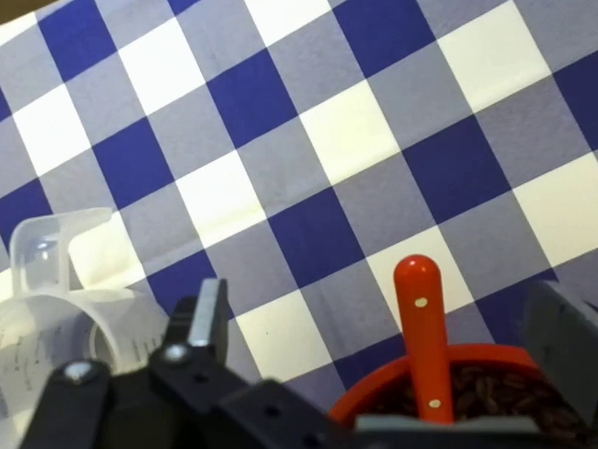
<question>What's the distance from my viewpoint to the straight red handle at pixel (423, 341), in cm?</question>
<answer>I'd say 21.5 centimetres.</answer>
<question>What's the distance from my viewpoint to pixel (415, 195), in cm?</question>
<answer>I'd say 29.4 centimetres.</answer>
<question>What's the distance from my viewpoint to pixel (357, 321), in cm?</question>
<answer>I'd say 29.8 centimetres.</answer>
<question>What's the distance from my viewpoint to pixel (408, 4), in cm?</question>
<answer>I'd say 29.6 centimetres.</answer>
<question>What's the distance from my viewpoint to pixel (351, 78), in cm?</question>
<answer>I'd say 30.1 centimetres.</answer>
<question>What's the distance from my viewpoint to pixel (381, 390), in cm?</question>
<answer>I'd say 24.5 centimetres.</answer>
